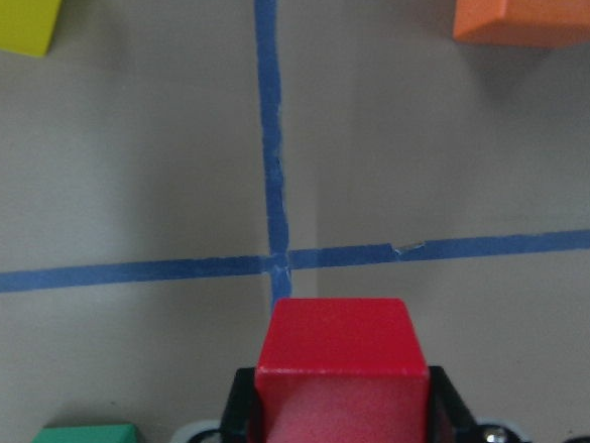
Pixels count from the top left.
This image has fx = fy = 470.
Operator: depth from camera for the spot at pixel (409, 14)
[A] 12 centimeters
[B] 21 centimeters
[C] 35 centimeters
[D] 7 centimeters
Robot: B
Operator: what's the real distance the spot at pixel (537, 340) to the spot at pixel (486, 234)
[A] 6 centimeters
[B] 3 centimeters
[C] 1 centimeter
Robot: A
Operator: Let me know whether the spot at pixel (526, 124) is farther from the camera than 10 centimeters.
[A] Yes
[B] No
Robot: A
Operator: How far away does the spot at pixel (486, 234) sit from the point where this was shot?
[A] 23 centimeters
[B] 12 centimeters
Robot: A
Operator: Next, the distance between the spot at pixel (526, 124) and the spot at pixel (409, 14).
[A] 7 centimeters
[B] 5 centimeters
[C] 3 centimeters
Robot: A
